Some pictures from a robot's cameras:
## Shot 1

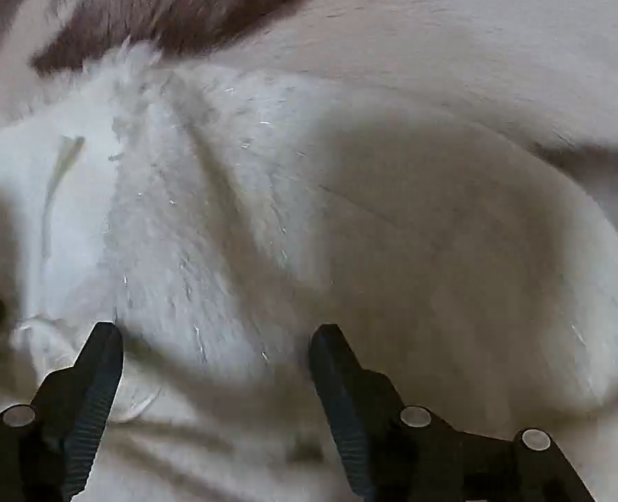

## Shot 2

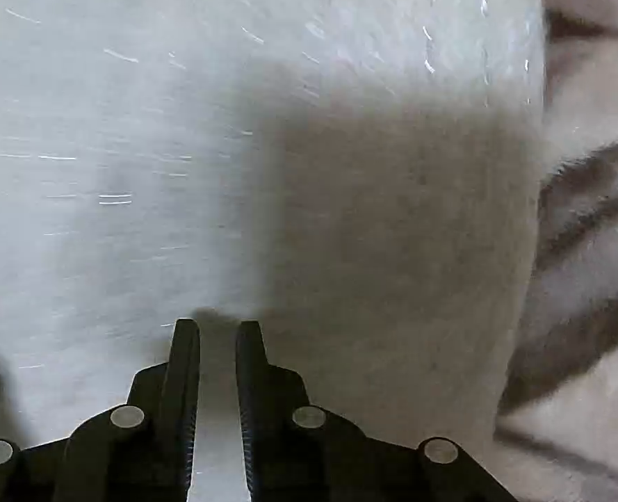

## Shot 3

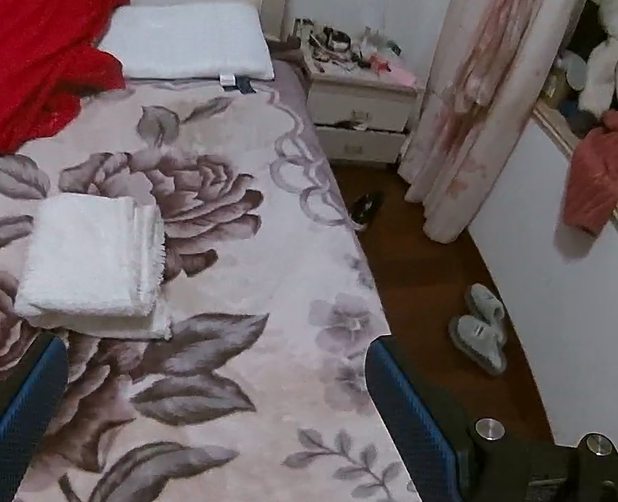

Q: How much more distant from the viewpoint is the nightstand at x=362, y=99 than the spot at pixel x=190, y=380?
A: 103.7 centimeters
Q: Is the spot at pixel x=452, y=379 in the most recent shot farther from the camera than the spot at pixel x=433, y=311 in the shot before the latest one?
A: Yes
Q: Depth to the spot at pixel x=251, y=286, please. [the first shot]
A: 13.6 centimeters
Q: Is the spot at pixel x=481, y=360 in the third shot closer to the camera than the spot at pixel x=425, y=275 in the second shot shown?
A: No
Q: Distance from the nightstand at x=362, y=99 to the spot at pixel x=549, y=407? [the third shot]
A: 151.7 centimeters
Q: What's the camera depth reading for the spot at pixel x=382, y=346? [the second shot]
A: 13.3 centimeters
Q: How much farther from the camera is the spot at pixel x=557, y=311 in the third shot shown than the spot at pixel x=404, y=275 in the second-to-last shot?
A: 133.8 centimeters
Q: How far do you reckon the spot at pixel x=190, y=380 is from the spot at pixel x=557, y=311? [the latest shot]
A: 139.8 centimeters
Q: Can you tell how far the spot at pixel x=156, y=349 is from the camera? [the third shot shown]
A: 76.3 centimeters
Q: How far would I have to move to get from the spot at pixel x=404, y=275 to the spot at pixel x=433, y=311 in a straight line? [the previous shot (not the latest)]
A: 1.5 centimeters
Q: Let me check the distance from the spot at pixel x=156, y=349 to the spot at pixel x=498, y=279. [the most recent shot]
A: 155.0 centimeters
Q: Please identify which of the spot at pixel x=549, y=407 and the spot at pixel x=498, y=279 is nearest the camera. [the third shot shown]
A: The spot at pixel x=549, y=407
